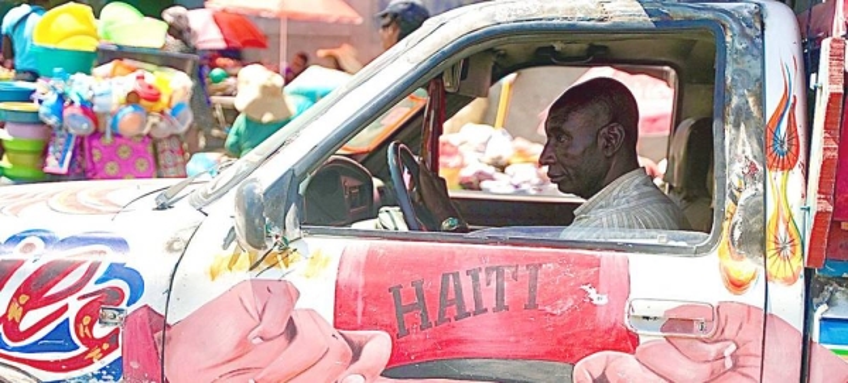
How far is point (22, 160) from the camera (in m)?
6.89
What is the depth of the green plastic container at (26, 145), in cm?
684.0
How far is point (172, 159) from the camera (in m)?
6.86
